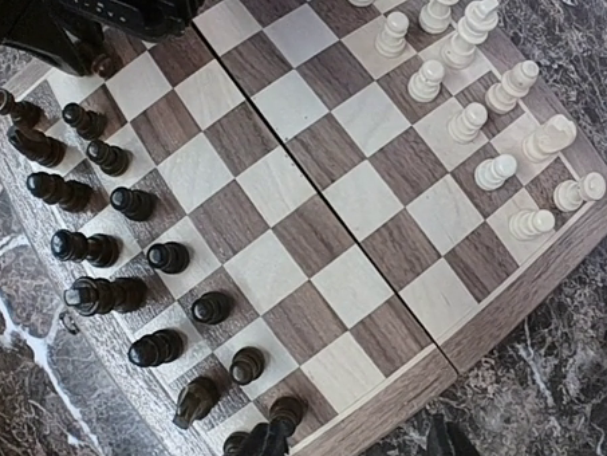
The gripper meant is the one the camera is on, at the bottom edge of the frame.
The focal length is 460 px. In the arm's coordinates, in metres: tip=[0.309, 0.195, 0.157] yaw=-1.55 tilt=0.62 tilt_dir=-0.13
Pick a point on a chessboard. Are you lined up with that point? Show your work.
Chessboard: at (318, 192)
Going straight down, the gripper lands at: (329, 359)
Error right in the image ~ -0.005 m
Error up in the image ~ 0.081 m
Image right, in the arm's axes = (cos(yaw), sin(yaw)) = (cos(-1.55), sin(-1.55)) = (0.021, -1.000)
Image up, in the arm's axes = (-sin(yaw), cos(yaw)) = (1.000, 0.021)
Move = error right * image right + error up * image up = -0.005 * (0.021, -1.000) + 0.081 * (1.000, 0.021) = (0.081, 0.007) m
Goal = tip + move = (0.309, 0.195) + (0.081, 0.007) = (0.390, 0.202) m
Length of the move = sqrt(0.081**2 + 0.007**2) = 0.081 m
Lined up (within 0.02 m)? 0.081 >= 0.02, so no
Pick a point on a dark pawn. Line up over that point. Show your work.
Dark pawn: at (70, 246)
Going straight down, the gripper lands at: (329, 359)
Error right in the image ~ -0.111 m
Error up in the image ~ 0.049 m
Image right, in the arm's axes = (cos(yaw), sin(yaw)) = (cos(-1.55), sin(-1.55)) = (0.021, -1.000)
Image up, in the arm's axes = (-sin(yaw), cos(yaw)) = (1.000, 0.021)
Move = error right * image right + error up * image up = -0.111 * (0.021, -1.000) + 0.049 * (1.000, 0.021) = (0.047, 0.112) m
Goal = tip + move = (0.309, 0.195) + (0.047, 0.112) = (0.356, 0.307) m
Length of the move = sqrt(0.047**2 + 0.112**2) = 0.121 m
Lined up before moving (within 0.02 m)? 0.121 >= 0.02, so no
